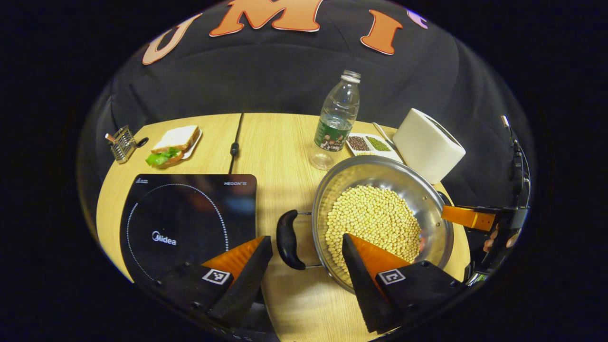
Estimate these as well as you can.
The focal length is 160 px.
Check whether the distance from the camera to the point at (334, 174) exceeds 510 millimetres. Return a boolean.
false
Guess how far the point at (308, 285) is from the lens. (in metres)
The depth is 0.163 metres.
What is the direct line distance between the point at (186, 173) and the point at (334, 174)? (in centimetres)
Around 29.9 centimetres.
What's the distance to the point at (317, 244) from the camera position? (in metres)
Its depth is about 0.137 metres.
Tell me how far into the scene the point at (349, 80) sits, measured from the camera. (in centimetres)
19.0 centimetres.
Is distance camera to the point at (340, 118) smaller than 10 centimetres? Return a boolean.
false
